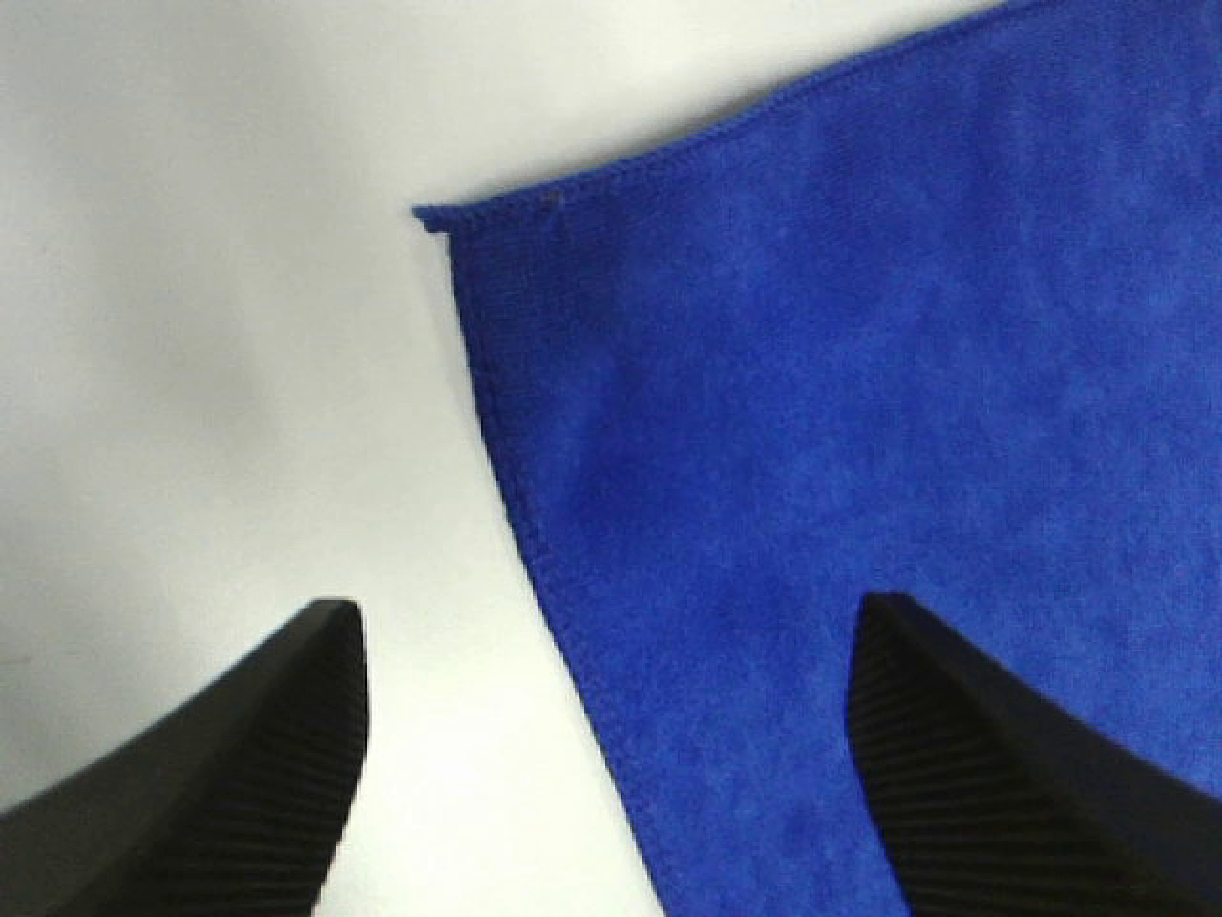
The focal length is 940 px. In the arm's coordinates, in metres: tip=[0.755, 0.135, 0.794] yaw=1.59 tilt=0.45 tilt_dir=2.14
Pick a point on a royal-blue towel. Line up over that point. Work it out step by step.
Royal-blue towel: at (884, 333)
Going straight down, the gripper lands at: (475, 541)
Offset right in the picture ≈ 0.094 m
Offset up in the picture ≈ 0.039 m
Picture right, in the arm's axes = (cos(yaw), sin(yaw)) = (cos(1.59), sin(1.59)) = (-0.019, 1.000)
Picture up, in the arm's axes = (-sin(yaw), cos(yaw)) = (-1.000, -0.019)
Move = offset right × picture right + offset up × picture up = 0.094 × (-0.019, 1.000) + 0.039 × (-1.000, -0.019) = (-0.041, 0.093) m
New position = tip + move = (0.755, 0.135) + (-0.041, 0.093) = (0.714, 0.228) m
Distance to move = √((-0.041)² + 0.093²) = 0.102 m
Lined up before moving (within 0.02 m)? 0.102 ≥ 0.02, so no
